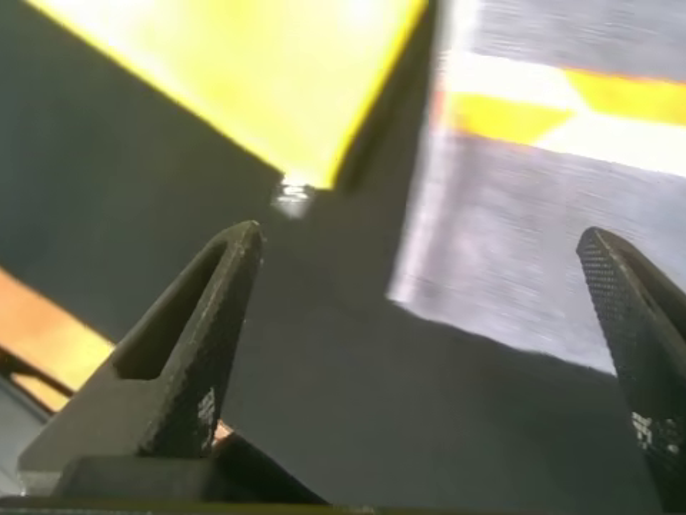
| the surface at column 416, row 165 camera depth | 0.177 meters |
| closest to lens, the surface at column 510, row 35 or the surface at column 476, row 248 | the surface at column 510, row 35 |
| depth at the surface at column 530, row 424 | 0.195 meters |
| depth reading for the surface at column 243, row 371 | 0.249 meters |
